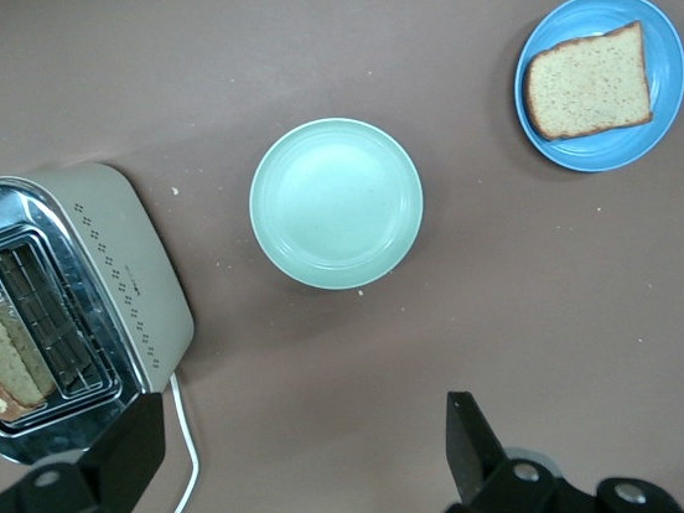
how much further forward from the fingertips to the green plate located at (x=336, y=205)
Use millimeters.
The approach depth from the fingertips to the green plate located at (x=336, y=205) is about 407 millimeters.
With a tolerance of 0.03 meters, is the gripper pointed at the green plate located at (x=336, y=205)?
Nope
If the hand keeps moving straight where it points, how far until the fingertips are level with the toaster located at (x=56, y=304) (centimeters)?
The forward offset of the toaster located at (x=56, y=304) from the gripper's fingertips along the gripper's axis is 26.4 centimeters.
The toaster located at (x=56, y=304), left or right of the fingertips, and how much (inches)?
Lining my fingers up with the toaster located at (x=56, y=304) takes a sideways move of 9.6 inches to the left.
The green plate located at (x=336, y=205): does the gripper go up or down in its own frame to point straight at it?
For pointing at the green plate located at (x=336, y=205), the required vertical shift in the gripper's frame is up.
